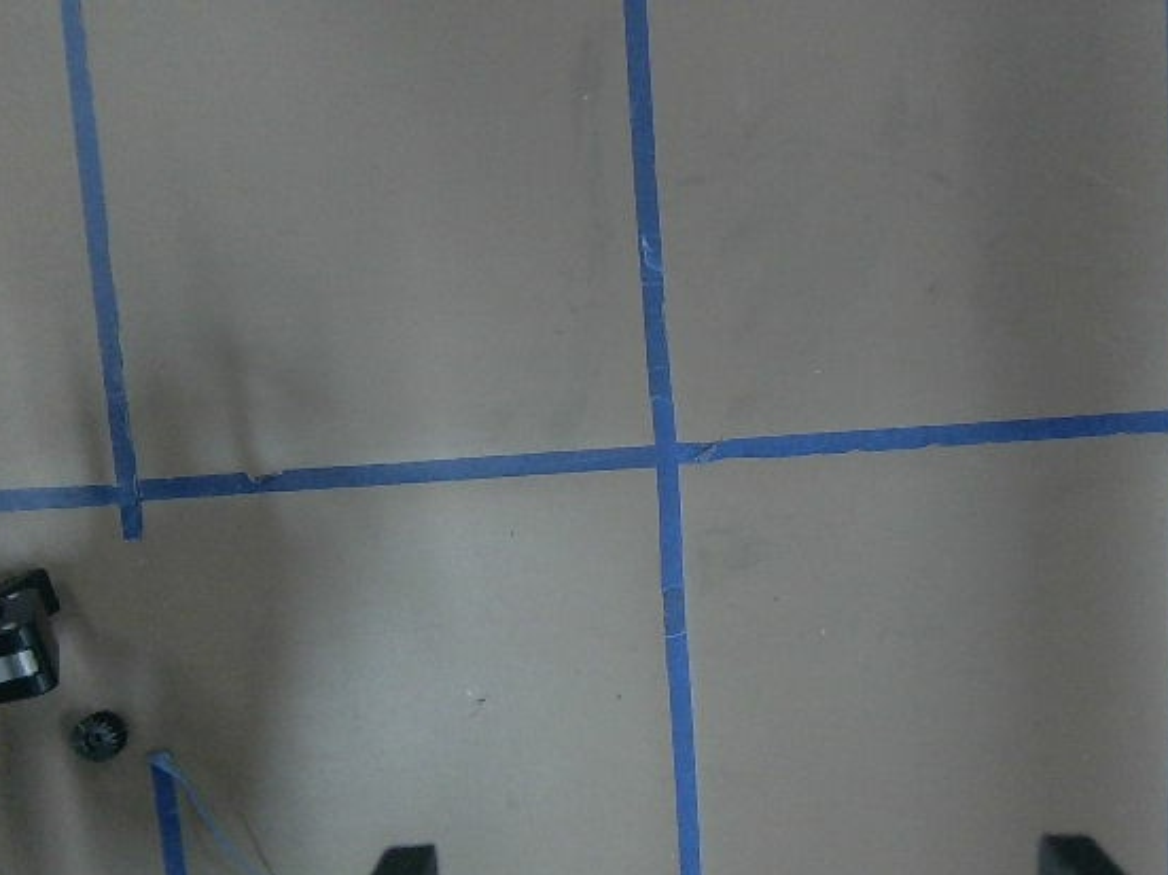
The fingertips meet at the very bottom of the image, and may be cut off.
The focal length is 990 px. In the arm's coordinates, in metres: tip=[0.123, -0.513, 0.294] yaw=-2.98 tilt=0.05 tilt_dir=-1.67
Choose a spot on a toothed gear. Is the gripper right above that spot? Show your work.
Toothed gear: at (100, 736)
Where the gripper would land: (678, 595)
Offset right in the image ~ -0.268 m
Offset up in the image ~ -0.059 m
Image right, in the arm's axes = (cos(yaw), sin(yaw)) = (cos(-2.98), sin(-2.98)) = (-0.987, -0.161)
Image up, in the arm's axes = (-sin(yaw), cos(yaw)) = (0.161, -0.987)
Move = offset right * image right + offset up * image up = -0.268 * (-0.987, -0.161) + (-0.059) * (0.161, -0.987) = (0.255, 0.101) m
New position = tip + move = (0.123, -0.513) + (0.255, 0.101) = (0.378, -0.412) m
Distance to move = sqrt(0.255**2 + 0.101**2) = 0.274 m
Lined up (within 0.02 m)? 0.274 >= 0.02, so no
